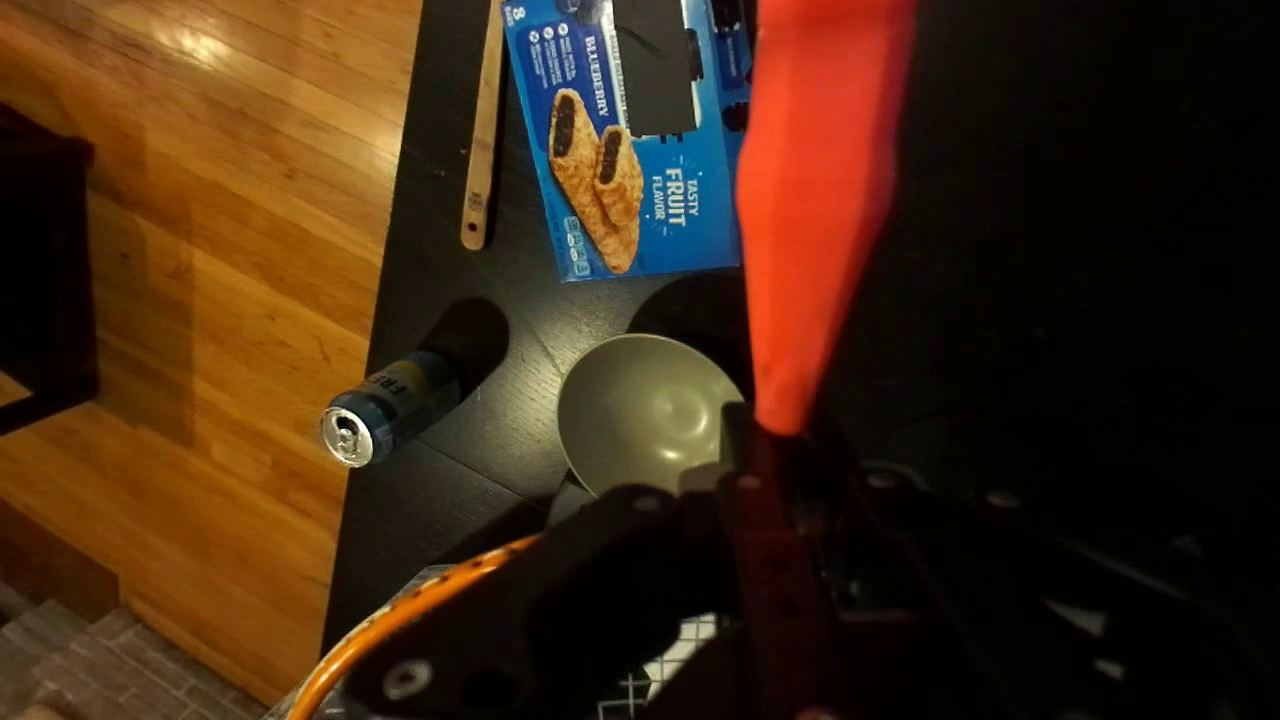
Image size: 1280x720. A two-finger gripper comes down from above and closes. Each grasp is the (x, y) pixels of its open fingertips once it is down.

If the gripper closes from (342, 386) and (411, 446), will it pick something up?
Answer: Yes

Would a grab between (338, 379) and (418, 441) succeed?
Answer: Yes

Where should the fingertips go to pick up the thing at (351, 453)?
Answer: [[342, 379], [402, 459]]

